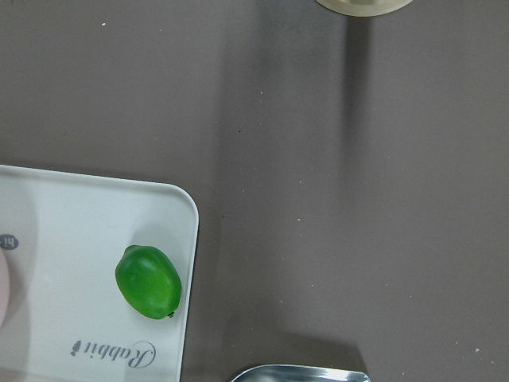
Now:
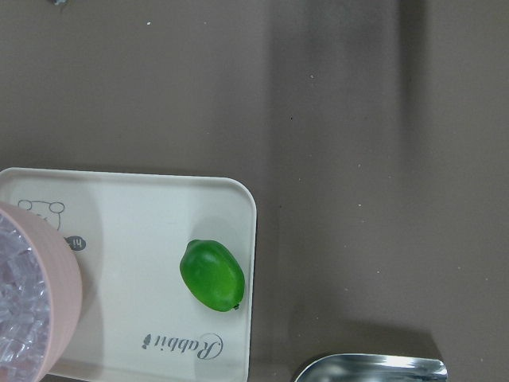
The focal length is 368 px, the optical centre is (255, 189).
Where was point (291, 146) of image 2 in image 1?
[237, 158]
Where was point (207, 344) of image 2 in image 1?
[140, 352]
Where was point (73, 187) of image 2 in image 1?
[9, 183]
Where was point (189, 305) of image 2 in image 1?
[124, 311]
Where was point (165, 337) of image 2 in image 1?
[95, 344]
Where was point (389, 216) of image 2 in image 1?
[325, 231]
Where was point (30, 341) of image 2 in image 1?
out of view
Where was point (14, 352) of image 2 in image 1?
out of view
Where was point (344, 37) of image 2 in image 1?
[294, 59]
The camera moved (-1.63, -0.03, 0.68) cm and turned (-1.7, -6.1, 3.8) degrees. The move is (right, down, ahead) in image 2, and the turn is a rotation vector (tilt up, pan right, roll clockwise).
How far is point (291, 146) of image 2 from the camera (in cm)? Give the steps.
Match in image 1: (237, 158)
Lens distortion: small
Without the rotation = (237, 158) rotated by (1.7, 6.1, -3.8) degrees = (274, 147)
Parallax in x = 274 - 291 = -17 px
Pixels from centre = 274 - 255 = 19 px
Depth = (focal length × move right - pixels from centre × move ahead) / parallax = (368 × (-1.63) - 19 × 0.68) / (-17) = (-599.84 - 12.92) / (-17) = -612.76 / (-17) = 36.0 cm
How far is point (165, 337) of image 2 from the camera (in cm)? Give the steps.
Match in image 1: (95, 344)
Lens distortion: small
Without the rotation = (95, 344) rotated by (1.7, 6.1, -3.8) degrees = (151, 334)
Parallax in x = 151 - 165 = -14 px
Pixels from centre = 151 - 255 = -104 px
Depth = (focal length × move right - pixels from centre × move ahead) / parallax = (368 × (-1.63) - (-104) × 0.68) / (-14) = (-599.84 - (-70.72)) / (-14) = -529.12 / (-14) = 37.8 cm
